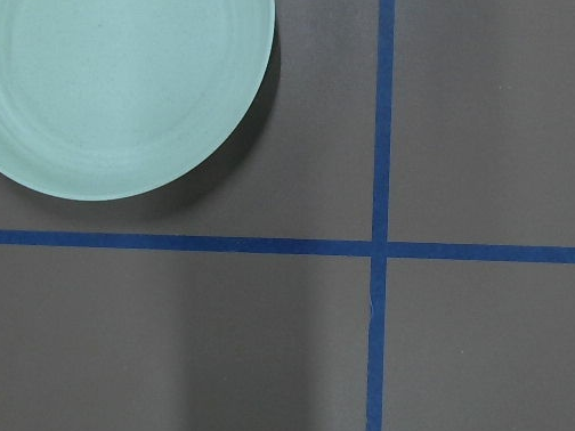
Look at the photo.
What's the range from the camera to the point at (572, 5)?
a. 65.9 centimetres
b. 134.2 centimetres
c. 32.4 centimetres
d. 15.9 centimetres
c.
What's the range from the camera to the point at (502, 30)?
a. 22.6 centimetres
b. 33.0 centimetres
b.
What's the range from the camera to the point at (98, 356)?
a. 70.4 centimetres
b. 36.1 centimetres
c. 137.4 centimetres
b.
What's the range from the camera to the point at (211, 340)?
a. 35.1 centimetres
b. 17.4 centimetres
a.
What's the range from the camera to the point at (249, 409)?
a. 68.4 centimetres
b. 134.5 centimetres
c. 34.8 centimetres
c.
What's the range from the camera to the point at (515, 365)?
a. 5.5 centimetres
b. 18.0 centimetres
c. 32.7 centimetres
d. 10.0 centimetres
c.
